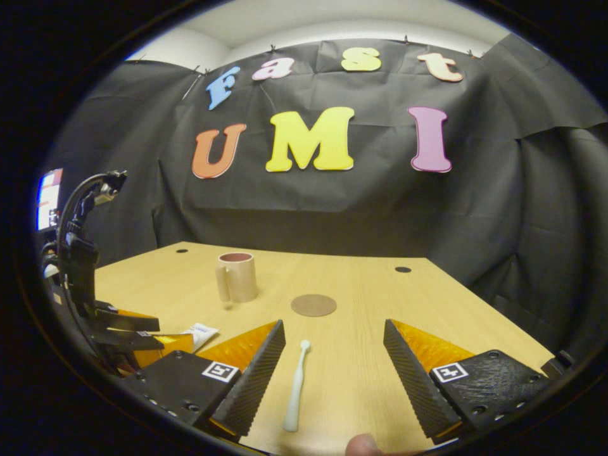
Which is the far one, pixel [216, 309] or pixel [362, 223]? Answer: pixel [362, 223]
depth from camera for pixel [340, 280]
I need it in cm. Leave out the unit. Answer: 51.0
Tell me the distance between pixel [363, 300] and pixel [427, 312]. I need it in cm. Leave out the unit. Answer: 13.9
How far back from the lens is pixel [481, 111]? I need it in cm. Leave out the unit. Answer: 46.4
More than 110 cm between the camera and pixel [456, 138]? Answer: no
Of pixel [363, 300] and pixel [427, 312], which is a longer way from the camera? Answer: pixel [363, 300]
Estimate how far pixel [362, 223] lies from pixel [216, 309] in the physical scene. I need it in cm. Leave out the unit. Answer: 58.8
